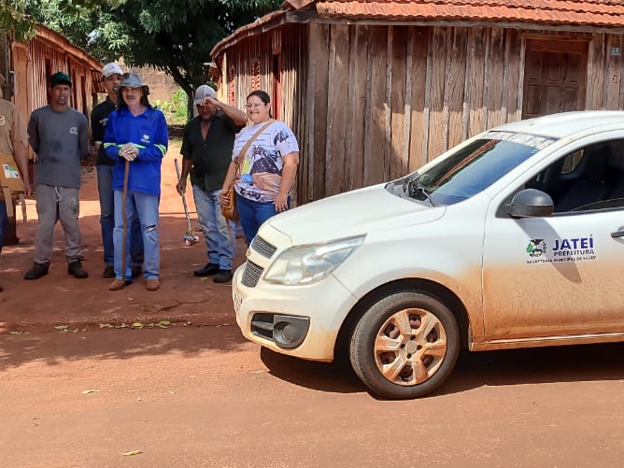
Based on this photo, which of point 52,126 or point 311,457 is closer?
point 311,457

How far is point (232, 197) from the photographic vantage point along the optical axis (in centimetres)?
755

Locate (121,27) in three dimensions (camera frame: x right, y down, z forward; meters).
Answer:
(-5.68, -6.20, 27.54)

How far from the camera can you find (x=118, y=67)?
9861mm

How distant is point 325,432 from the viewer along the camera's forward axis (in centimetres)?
463

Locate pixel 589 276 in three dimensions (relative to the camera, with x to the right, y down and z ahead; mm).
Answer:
(1620, 251, 5166)

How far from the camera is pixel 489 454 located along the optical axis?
4275 millimetres

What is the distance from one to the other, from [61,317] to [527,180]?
3.85 metres

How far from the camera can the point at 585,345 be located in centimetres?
634

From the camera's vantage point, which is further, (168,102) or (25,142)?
(168,102)

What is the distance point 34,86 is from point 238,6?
29.9ft

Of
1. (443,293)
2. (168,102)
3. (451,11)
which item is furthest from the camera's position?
(168,102)

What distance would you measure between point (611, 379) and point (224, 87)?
16037 millimetres

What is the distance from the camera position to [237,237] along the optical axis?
426 inches

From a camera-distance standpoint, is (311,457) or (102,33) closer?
(311,457)

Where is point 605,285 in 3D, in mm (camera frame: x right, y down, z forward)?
(1722, 302, 5190)

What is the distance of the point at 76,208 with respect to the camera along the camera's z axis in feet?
26.9

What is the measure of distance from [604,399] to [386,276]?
4.86ft

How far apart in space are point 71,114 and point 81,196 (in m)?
7.29

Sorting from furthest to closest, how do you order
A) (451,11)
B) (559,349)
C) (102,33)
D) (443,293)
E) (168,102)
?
1. (168,102)
2. (102,33)
3. (451,11)
4. (559,349)
5. (443,293)

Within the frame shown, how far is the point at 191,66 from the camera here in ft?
95.4

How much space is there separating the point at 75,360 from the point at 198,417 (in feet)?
5.05

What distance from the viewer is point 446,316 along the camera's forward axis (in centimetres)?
506
